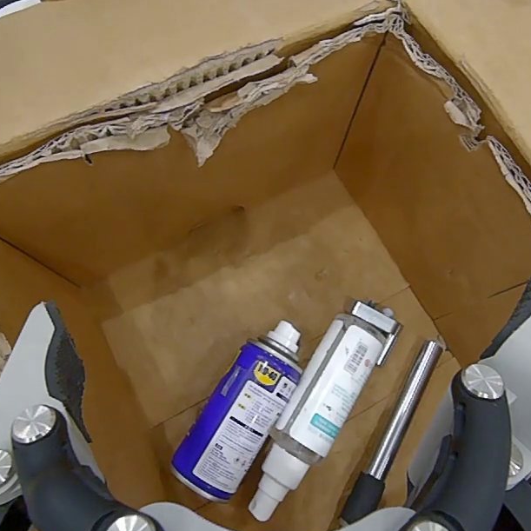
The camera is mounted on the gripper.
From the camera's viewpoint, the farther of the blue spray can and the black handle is the black handle.
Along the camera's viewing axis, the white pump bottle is 0.262 m out.
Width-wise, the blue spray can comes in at 0.042 m.
